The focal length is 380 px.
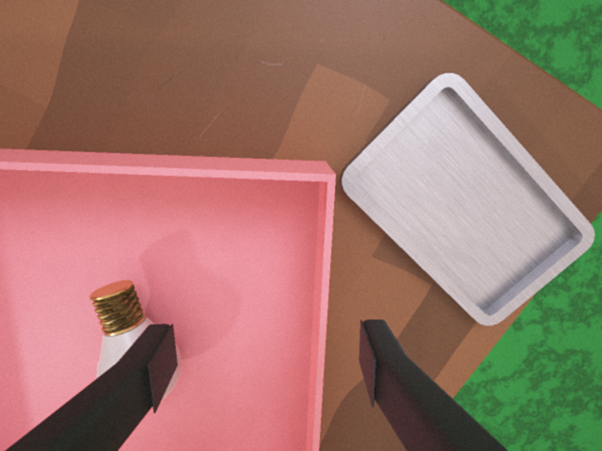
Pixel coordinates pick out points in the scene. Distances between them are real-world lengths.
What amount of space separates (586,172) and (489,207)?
0.065 metres

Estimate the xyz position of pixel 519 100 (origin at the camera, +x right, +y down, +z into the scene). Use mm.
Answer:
(134, -77, 234)

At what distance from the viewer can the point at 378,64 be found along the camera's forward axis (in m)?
0.228

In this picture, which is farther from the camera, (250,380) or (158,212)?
(250,380)

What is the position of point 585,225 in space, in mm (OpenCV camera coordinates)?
(180, 0, 240)

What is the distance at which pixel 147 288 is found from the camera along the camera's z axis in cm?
26.1

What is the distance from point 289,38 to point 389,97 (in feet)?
0.229

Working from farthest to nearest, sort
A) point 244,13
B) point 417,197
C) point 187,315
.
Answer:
point 187,315 > point 417,197 > point 244,13

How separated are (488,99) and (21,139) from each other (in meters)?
0.292

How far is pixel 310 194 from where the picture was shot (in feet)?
0.804

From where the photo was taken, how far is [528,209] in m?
0.247

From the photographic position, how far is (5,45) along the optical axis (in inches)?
8.89

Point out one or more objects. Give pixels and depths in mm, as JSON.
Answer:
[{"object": "tray", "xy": [467, 200], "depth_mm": 246}, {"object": "bin", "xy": [182, 276], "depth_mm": 259}]

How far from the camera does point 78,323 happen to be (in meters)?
0.267

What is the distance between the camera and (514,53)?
22.7 centimetres

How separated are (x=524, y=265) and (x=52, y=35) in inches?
13.01

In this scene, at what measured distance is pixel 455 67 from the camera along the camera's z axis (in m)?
0.229

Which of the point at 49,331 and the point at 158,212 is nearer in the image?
the point at 158,212
